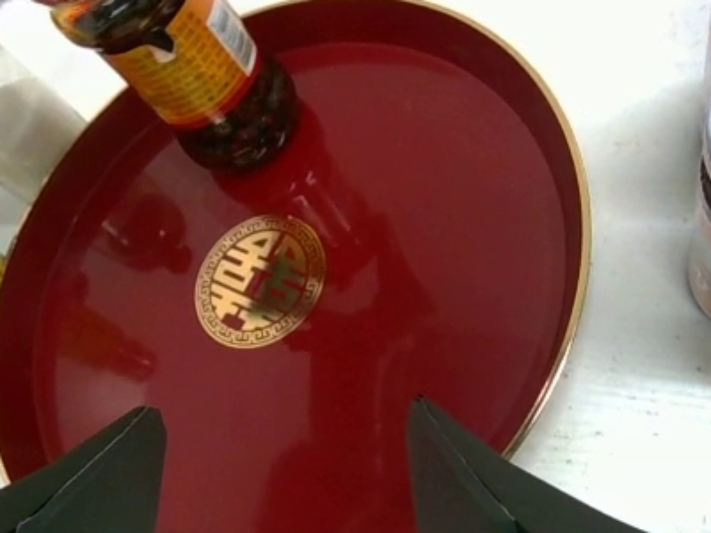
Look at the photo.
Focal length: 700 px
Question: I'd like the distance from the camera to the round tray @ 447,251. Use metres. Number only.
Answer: 0.30

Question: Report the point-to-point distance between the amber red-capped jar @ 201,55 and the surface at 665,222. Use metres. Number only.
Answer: 0.20

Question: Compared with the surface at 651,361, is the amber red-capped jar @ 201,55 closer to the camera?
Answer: No

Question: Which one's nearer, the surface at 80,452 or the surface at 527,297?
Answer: surface at 80,452

